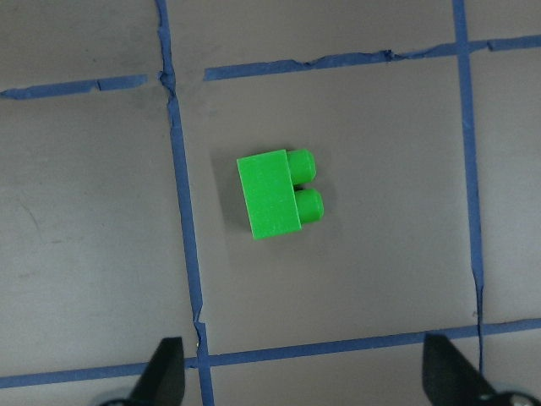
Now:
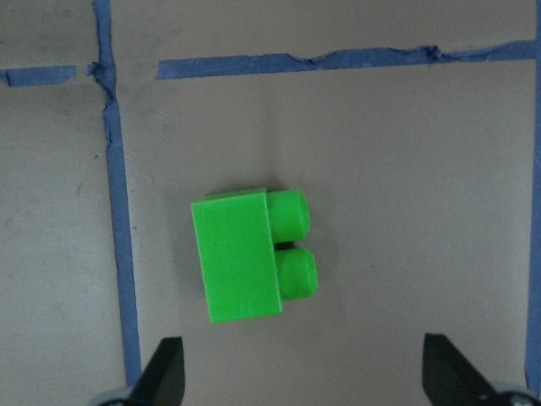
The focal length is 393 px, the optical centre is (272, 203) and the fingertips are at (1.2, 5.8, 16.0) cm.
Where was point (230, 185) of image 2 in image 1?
[258, 150]
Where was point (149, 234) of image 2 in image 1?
[202, 188]
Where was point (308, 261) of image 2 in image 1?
[316, 196]
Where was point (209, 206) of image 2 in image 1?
[248, 160]
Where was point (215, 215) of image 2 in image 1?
[253, 165]
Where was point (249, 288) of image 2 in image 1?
[278, 213]
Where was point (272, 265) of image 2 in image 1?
[293, 197]
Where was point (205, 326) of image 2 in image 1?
[245, 250]
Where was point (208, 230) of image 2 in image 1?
[249, 176]
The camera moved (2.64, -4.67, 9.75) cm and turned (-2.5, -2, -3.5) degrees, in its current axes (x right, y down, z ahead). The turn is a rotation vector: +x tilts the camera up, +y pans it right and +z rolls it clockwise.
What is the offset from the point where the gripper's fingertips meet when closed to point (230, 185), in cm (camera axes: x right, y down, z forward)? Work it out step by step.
Match in image 1: (258, 150)
Lens distortion: small
Without the rotation = (258, 150) rotated by (2.5, 2, 3.5) degrees = (275, 132)
Shift in y = 132 − 185 = -53 px
Pixels from centre = 132 − 203 = -71 px
Depth = (focal length × move down − pixels from centre × move ahead) / shift = (393 × (-4.67) − (-71) × 9.75) / (-53) = (-1835.31 − (-692.25)) / (-53) = -1143.06 / (-53) = 21.6 cm
Right of the camera = (x − centre x) × depth / focal length = (230 − 272) × 21.6 / 393 = -2.3 cm
Down from the camera = (y − centre y) × depth / focal length = (185 − 203) × 21.6 / 393 = -1.0 cm
Offset = (right, down, depth) − fingertips = (-2.3, -1.0, 21.6) − (1.2, 5.8, 16.0) = (-3.5, -6.8, 5.6) cm
Between the fingers? no
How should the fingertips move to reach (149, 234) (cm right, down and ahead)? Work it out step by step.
Match in image 1: (202, 188)
Lens distortion: small
Without the rotation = (202, 188) rotated by (2.5, 2, 3.5) degrees = (217, 167)
Shift in x = 217 − 149 = 68 px
Pixels from centre = 217 − 272 = -55 px
Depth = (focal length × move right − pixels from centre × move ahead) / shift = (393 × 2.64 − (-55) × 9.75) / 68 = (1037.52 − (-536.25)) / 68 = 1573.77 / 68 = 23.1 cm
Right of the camera = (x − centre x) × depth / focal length = (149 − 272) × 23.1 / 393 = -7.2 cm
Down from the camera = (y − centre y) × depth / focal length = (234 − 203) × 23.1 / 393 = 1.8 cm
Offset = (right, down, depth) − fingertips = (-7.2, 1.8, 23.1) − (1.2, 5.8, 16.0) = (-8.4, -4.0, 7.1) cm
Between the fingers? no
